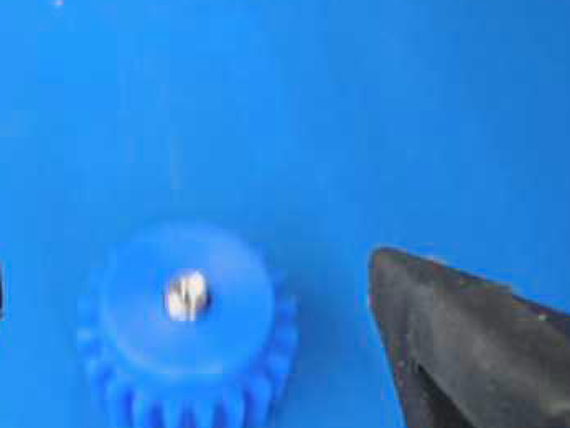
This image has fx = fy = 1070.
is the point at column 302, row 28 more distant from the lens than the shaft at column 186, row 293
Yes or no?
yes
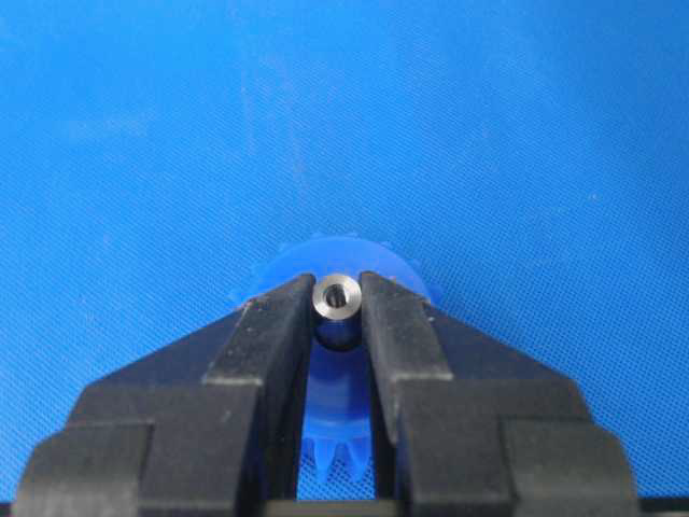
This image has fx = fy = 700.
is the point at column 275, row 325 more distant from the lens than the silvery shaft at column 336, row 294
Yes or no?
no
